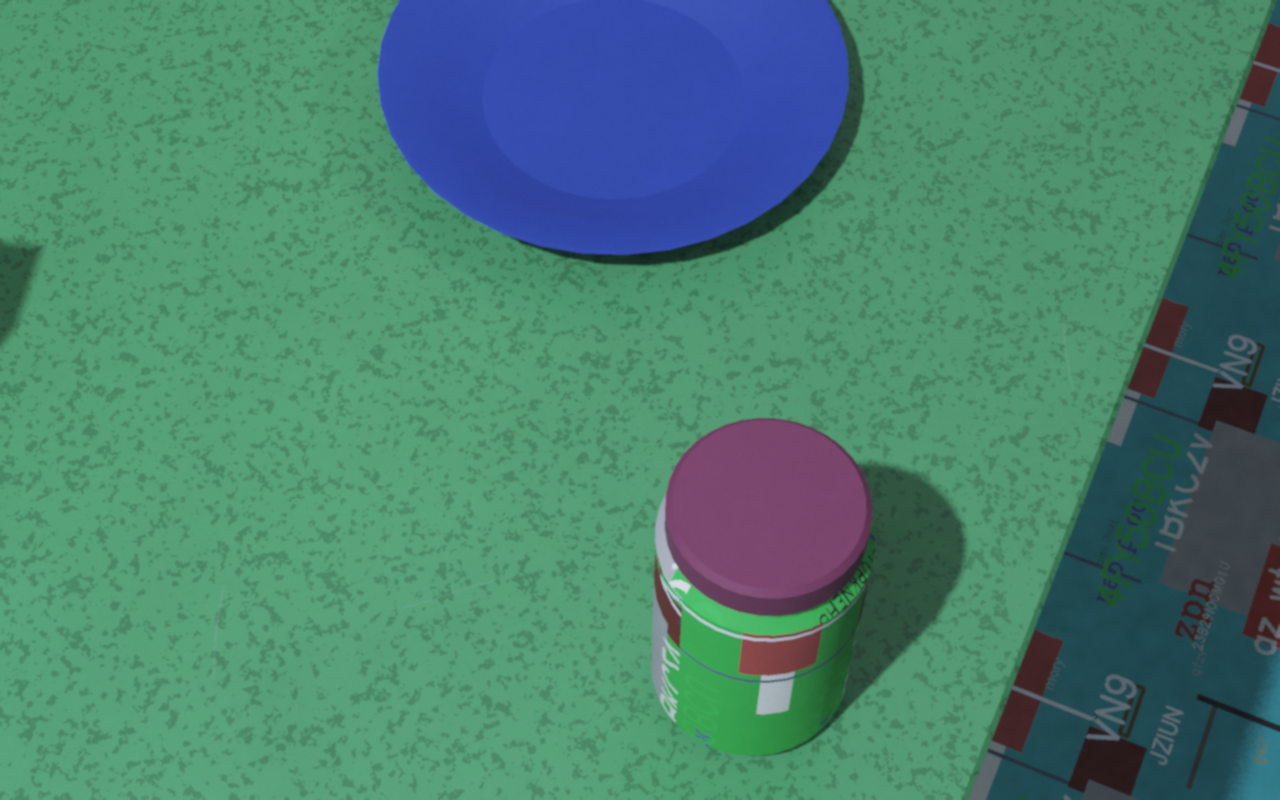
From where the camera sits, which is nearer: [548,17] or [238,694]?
[238,694]

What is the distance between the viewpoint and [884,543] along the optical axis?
0.727 meters

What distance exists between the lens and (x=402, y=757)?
684mm

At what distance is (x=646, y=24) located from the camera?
849 mm

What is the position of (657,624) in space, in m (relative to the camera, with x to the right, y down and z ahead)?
(0.005, 0.069, 0.651)

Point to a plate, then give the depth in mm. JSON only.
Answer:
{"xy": [613, 112], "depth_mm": 824}

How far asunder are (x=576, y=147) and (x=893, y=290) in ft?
0.443

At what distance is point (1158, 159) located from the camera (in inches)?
32.26

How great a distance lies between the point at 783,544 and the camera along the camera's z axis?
598mm

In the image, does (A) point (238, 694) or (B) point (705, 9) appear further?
(B) point (705, 9)

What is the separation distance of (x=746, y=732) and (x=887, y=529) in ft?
0.341

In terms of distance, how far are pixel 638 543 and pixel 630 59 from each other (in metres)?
0.216

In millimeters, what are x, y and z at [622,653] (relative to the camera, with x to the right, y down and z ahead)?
(-6, 85, 704)

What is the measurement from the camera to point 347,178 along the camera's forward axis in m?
0.811

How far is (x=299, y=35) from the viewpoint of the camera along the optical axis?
0.849 m

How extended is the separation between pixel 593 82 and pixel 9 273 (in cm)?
23.5

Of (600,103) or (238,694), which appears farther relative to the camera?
(600,103)

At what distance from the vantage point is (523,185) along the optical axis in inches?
31.52
